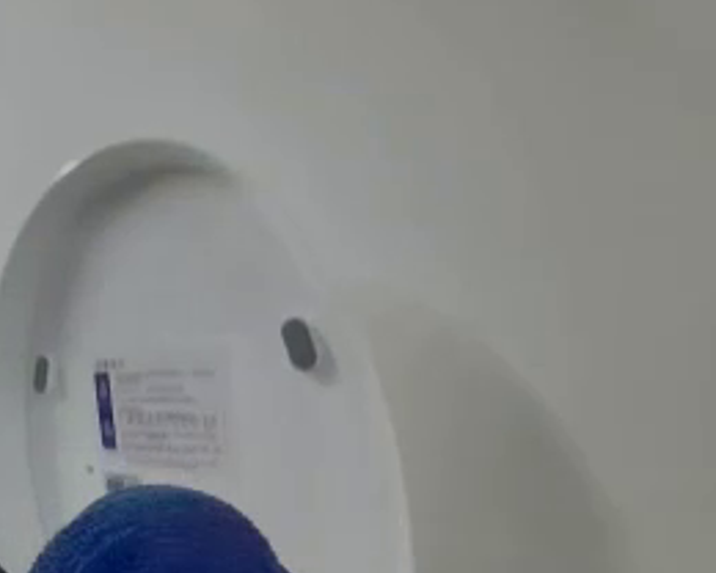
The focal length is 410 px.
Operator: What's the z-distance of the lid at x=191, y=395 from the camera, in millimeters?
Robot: 323 mm
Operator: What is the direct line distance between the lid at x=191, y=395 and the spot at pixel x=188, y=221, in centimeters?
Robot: 14.5 cm
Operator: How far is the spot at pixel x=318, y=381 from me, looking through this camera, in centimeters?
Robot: 30.9 cm
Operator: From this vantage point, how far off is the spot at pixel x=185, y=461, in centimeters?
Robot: 32.1 cm
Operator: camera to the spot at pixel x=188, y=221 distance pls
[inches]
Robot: 12.9 in
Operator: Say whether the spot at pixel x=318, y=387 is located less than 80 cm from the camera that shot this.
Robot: Yes
